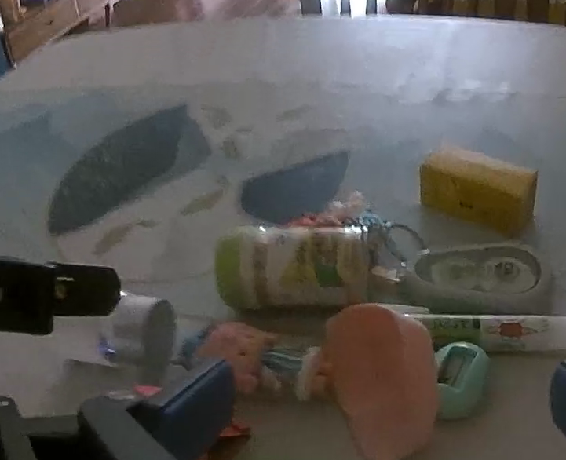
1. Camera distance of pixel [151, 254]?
approx. 351mm
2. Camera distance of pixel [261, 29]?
approx. 625mm
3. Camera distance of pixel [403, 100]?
approx. 455mm
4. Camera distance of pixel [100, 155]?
approx. 460mm
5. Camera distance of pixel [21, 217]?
approx. 411mm
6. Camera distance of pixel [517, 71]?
approx. 474mm
